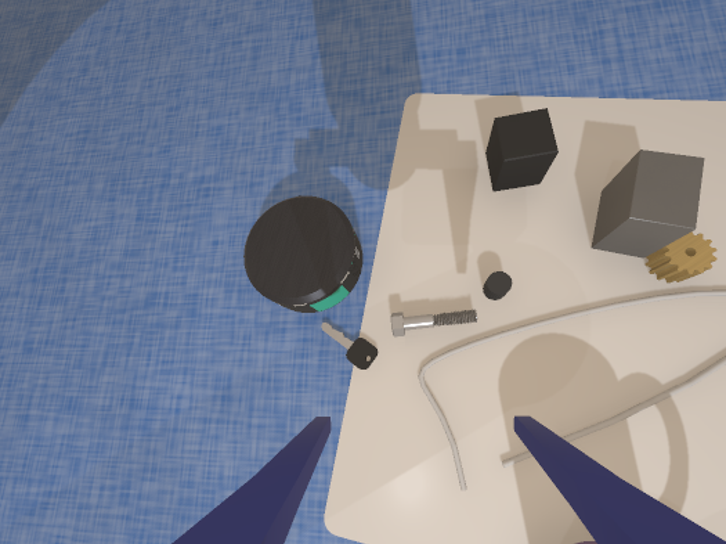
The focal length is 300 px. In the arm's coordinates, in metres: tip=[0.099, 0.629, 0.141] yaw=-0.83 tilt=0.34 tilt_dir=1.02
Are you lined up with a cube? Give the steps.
Cube: at (520, 150)
Going straight down, the gripper lands at: (423, 406)
Offset right in the image ~ 0.071 m
Offset up in the image ~ 0.171 m
Image right, in the arm's axes = (cos(yaw), sin(yaw)) = (cos(-0.83), sin(-0.83)) = (0.675, -0.738)
Image up, in the arm's axes = (-sin(yaw), cos(yaw)) = (0.738, 0.675)
Move = offset right * image right + offset up * image up = 0.071 * (0.675, -0.738) + 0.171 * (0.738, 0.675) = (0.174, 0.063) m
Goal = tip + move = (0.099, 0.629) + (0.174, 0.063) = (0.273, 0.692) m
Length of the move = sqrt(0.174**2 + 0.063**2) = 0.185 m
Lined up (within 0.02 m)? 0.185 >= 0.02, so no
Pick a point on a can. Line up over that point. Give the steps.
Can: at (303, 255)
Going straight down, the gripper lands at: (423, 406)
Offset right in the image ~ -0.081 m
Offset up in the image ~ 0.105 m
Image right, in the arm's axes = (cos(yaw), sin(yaw)) = (cos(-0.83), sin(-0.83)) = (0.675, -0.738)
Image up, in the arm's axes = (-sin(yaw), cos(yaw)) = (0.738, 0.675)
Move = offset right * image right + offset up * image up = -0.081 * (0.675, -0.738) + 0.105 * (0.738, 0.675) = (0.023, 0.131) m
Goal = tip + move = (0.099, 0.629) + (0.023, 0.131) = (0.122, 0.760) m
Length of the move = sqrt(0.023**2 + 0.131**2) = 0.133 m
Lined up before the move (within 0.02 m)? 0.133 >= 0.02, so no
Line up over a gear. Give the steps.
Gear: at (682, 259)
Going straight down, the gripper lands at: (423, 406)
Offset right in the image ~ 0.169 m
Offset up in the image ~ 0.094 m
Image right, in the arm's axes = (cos(yaw), sin(yaw)) = (cos(-0.83), sin(-0.83)) = (0.675, -0.738)
Image up, in the arm's axes = (-sin(yaw), cos(yaw)) = (0.738, 0.675)
Move = offset right * image right + offset up * image up = 0.169 * (0.675, -0.738) + 0.094 * (0.738, 0.675) = (0.183, -0.061) m
Goal = tip + move = (0.099, 0.629) + (0.183, -0.061) = (0.282, 0.568) m
Length of the move = sqrt(0.183**2 + (-0.061)**2) = 0.193 m
Lined up before the move (within 0.02 m)? 0.193 >= 0.02, so no
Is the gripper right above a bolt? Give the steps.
Bolt: at (429, 320)
Going straight down, the gripper lands at: (423, 406)
Offset right in the image ~ 0.006 m
Offset up in the image ~ 0.060 m
Image right, in the arm's axes = (cos(yaw), sin(yaw)) = (cos(-0.83), sin(-0.83)) = (0.675, -0.738)
Image up, in the arm's axes = (-sin(yaw), cos(yaw)) = (0.738, 0.675)
Move = offset right * image right + offset up * image up = 0.006 * (0.675, -0.738) + 0.060 * (0.738, 0.675) = (0.048, 0.036) m
Goal = tip + move = (0.099, 0.629) + (0.048, 0.036) = (0.147, 0.665) m
Length of the move = sqrt(0.048**2 + 0.036**2) = 0.060 m
Lined up (within 0.02 m)? 0.060 >= 0.02, so no
